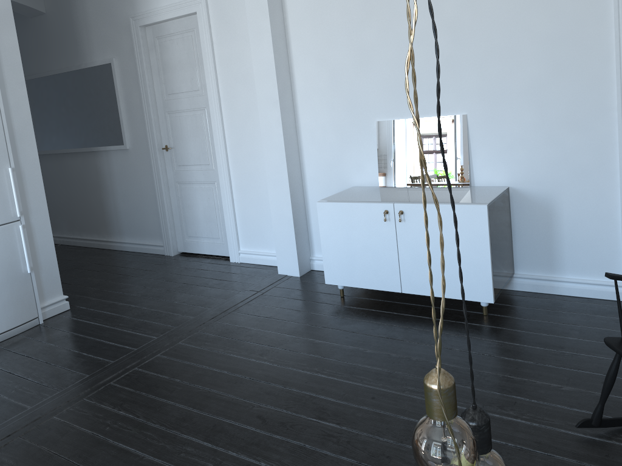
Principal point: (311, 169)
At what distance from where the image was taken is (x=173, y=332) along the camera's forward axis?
363cm

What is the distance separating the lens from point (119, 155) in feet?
19.1

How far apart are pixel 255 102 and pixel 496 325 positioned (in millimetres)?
2651

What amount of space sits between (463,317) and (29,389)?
2605 millimetres

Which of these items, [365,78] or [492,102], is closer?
[492,102]

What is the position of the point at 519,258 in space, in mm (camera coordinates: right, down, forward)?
(1429, 614, 3664)

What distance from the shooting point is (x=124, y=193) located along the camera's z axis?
5876 millimetres

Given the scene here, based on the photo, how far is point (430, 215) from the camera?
11.0ft

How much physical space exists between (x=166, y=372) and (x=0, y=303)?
1.56 metres

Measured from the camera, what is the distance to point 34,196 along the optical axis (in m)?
4.11

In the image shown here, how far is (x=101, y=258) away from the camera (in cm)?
582

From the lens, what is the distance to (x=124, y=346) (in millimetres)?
3504

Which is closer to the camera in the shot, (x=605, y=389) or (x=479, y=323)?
(x=605, y=389)

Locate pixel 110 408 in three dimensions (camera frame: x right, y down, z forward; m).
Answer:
(-1.03, 1.24, 2.76)

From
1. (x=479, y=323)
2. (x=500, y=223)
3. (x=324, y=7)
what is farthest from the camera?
(x=500, y=223)

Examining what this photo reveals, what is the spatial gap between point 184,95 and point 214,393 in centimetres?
315

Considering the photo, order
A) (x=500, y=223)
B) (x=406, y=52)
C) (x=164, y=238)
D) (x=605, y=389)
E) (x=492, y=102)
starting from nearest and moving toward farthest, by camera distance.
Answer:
1. (x=605, y=389)
2. (x=492, y=102)
3. (x=406, y=52)
4. (x=164, y=238)
5. (x=500, y=223)

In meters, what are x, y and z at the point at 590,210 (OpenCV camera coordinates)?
(1.76, 0.26, 3.37)

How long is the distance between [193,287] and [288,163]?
1327 millimetres

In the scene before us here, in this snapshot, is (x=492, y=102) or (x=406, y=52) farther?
(x=406, y=52)

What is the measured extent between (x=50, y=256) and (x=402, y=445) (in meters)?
3.17

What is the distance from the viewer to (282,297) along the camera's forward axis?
13.3 ft

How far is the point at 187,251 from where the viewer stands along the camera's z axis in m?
5.56
